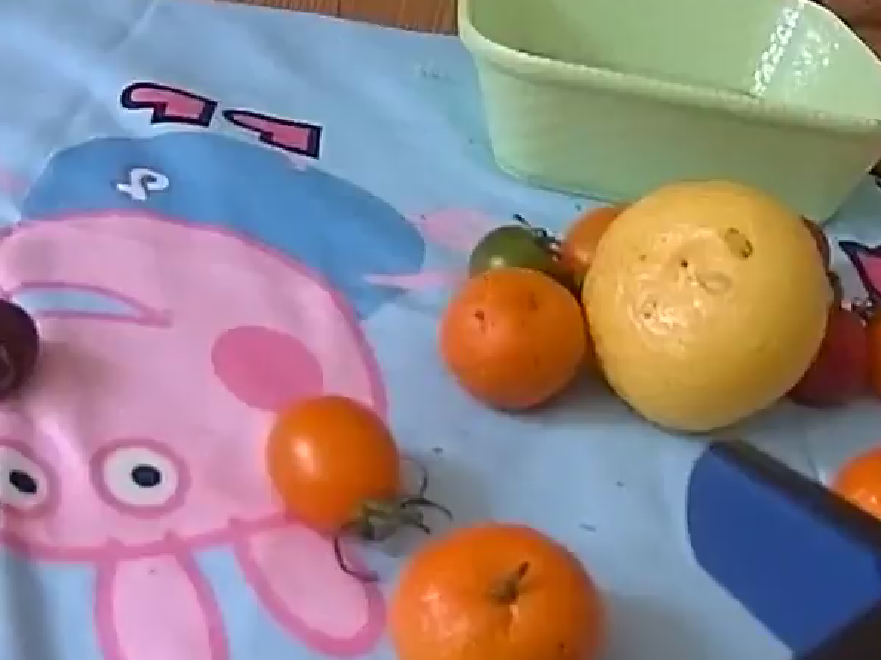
width of the yellow fruit at pixel [703, 284] in scene - 0.06 metres.
larger camera distance the green bowl at pixel [564, 22] or the yellow fruit at pixel [703, 284] - The green bowl.
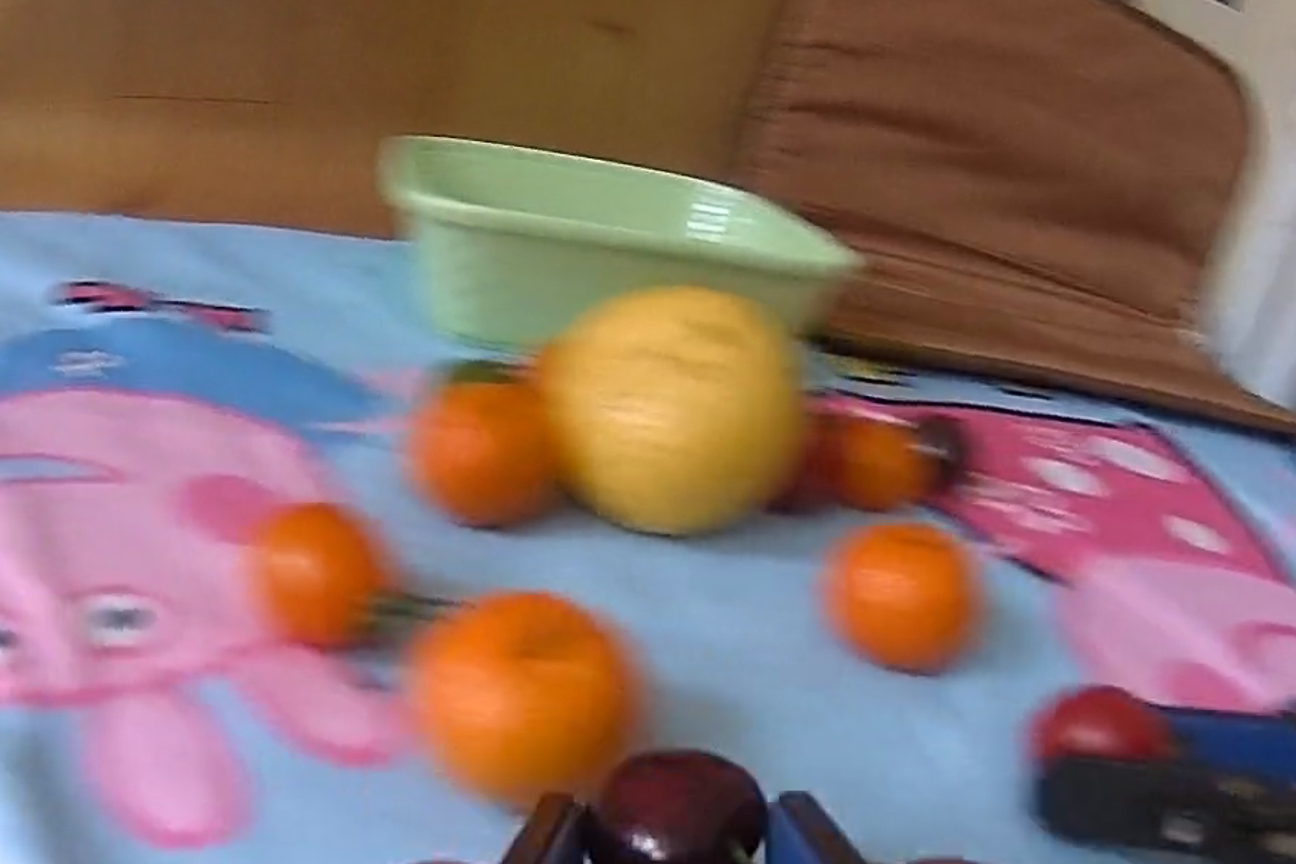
larger camera distance the brown cushion at pixel [1027, 156] or the green bowl at pixel [523, 241] - The brown cushion.
